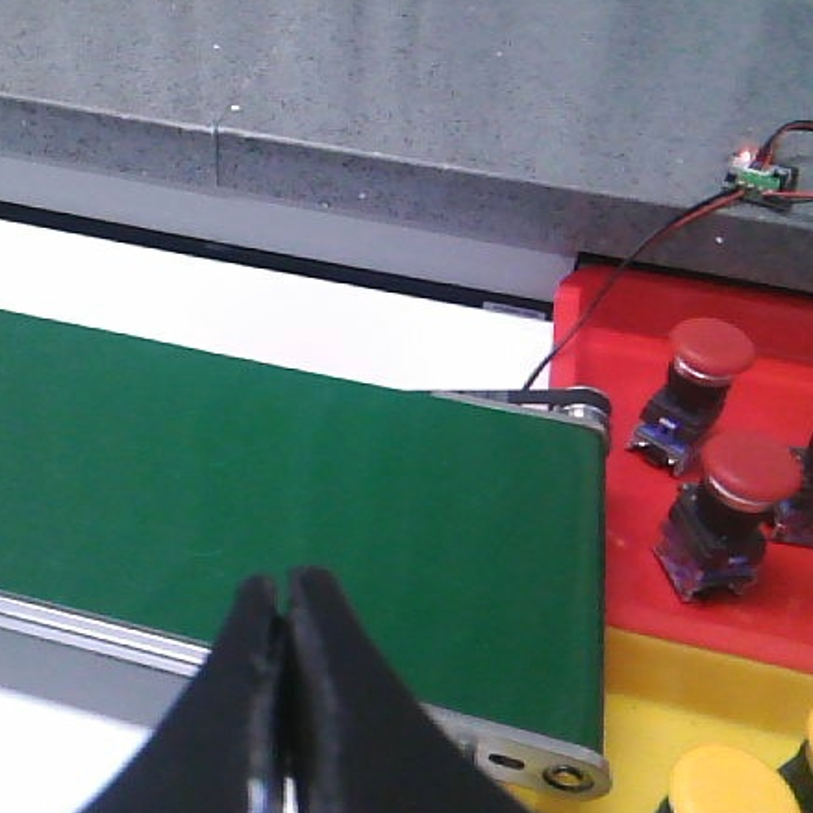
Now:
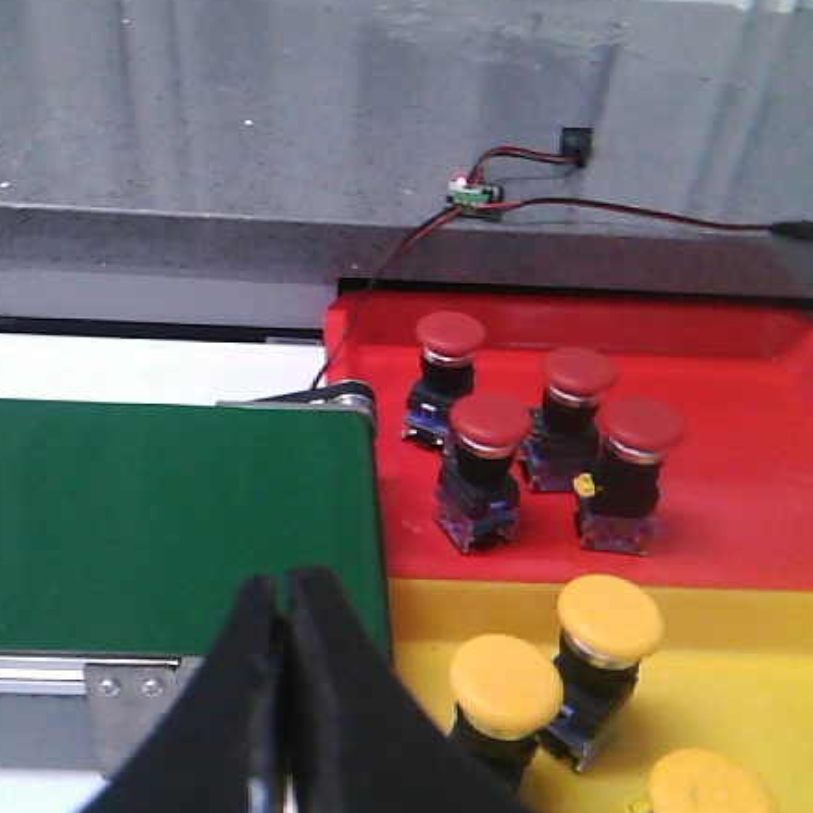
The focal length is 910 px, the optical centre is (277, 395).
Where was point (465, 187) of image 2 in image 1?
[752, 166]
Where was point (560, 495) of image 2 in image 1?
[806, 550]
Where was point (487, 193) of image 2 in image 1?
[780, 177]
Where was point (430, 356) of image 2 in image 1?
[681, 368]
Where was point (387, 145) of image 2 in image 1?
[660, 98]
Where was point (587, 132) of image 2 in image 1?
out of view
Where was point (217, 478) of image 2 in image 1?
[426, 484]
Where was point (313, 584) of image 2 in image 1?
on the gripper
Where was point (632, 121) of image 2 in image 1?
out of view
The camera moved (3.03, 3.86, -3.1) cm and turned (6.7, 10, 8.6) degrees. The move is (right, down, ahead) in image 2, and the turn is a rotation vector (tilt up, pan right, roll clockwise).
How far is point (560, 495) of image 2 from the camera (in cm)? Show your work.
Same point in image 1: (806, 550)
Lens distortion: small
Without the rotation = (806, 550) rotated by (-6.7, -10, -8.6) degrees = (643, 579)
Disparity in y = 579 - 495 = 84 px
Pixels from centre = 579 - 395 = 184 px
Depth = (focal length · move down - pixels from centre · move ahead) / disparity = (910 · 3.86 - 184 · (-3.1)) / 84 = (3512.6 - (-570.4)) / 84 = 4083 / 84 = 48.6 cm
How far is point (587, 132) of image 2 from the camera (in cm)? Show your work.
Same point in image 1: out of view, so can't triangulate
Estimated depth ≈ 65.0 cm
